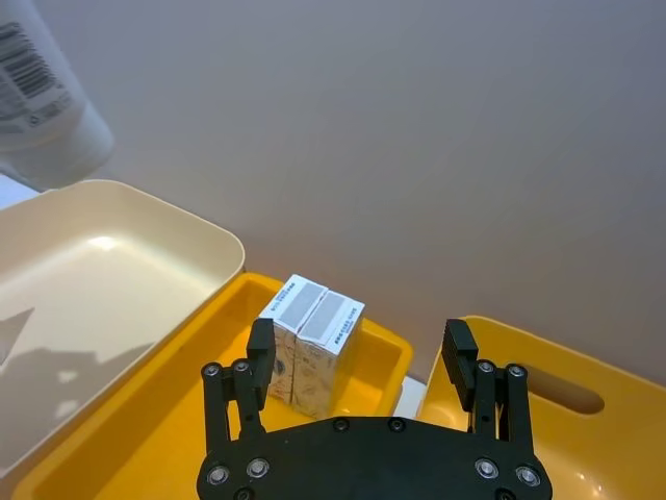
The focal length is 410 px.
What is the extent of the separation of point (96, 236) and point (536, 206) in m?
0.49

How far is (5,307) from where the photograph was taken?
1.346 feet

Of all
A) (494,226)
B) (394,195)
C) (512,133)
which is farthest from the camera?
(394,195)

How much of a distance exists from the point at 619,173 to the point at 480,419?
0.676ft

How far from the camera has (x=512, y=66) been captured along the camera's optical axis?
249 mm

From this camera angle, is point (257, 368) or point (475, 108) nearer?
point (257, 368)

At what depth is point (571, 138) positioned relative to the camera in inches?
10.01

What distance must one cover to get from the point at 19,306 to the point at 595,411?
553 millimetres

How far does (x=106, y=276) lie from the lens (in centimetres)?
46.5

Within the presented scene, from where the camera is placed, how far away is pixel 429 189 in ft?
1.03

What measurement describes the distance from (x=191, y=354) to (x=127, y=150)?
251 millimetres

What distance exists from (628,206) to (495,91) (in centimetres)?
11.2

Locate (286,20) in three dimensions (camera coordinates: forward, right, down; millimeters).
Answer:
(298, -35, -169)

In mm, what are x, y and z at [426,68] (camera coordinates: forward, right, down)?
(272, 61, -122)

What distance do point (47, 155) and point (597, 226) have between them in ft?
1.05

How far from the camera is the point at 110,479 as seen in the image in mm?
302

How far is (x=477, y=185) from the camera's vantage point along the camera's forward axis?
0.973ft

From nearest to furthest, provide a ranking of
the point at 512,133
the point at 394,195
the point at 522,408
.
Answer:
the point at 522,408
the point at 512,133
the point at 394,195

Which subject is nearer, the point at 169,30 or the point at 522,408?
the point at 522,408

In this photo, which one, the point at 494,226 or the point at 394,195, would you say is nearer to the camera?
the point at 494,226

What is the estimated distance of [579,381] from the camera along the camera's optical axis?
13.03 inches

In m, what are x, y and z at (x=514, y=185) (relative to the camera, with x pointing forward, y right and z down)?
(0.284, 0.125, -0.045)

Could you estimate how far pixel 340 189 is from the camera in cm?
35.1
